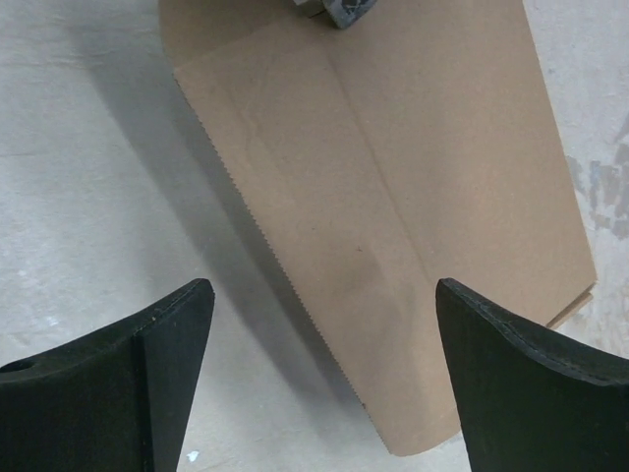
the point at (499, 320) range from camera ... 10 centimeters
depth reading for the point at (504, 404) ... 9 centimeters
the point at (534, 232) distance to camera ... 19 centimeters
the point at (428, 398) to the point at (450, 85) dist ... 13 centimeters
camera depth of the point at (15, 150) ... 17 centimeters
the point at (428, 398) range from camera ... 19 centimeters
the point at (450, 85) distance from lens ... 17 centimeters
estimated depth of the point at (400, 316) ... 17 centimeters
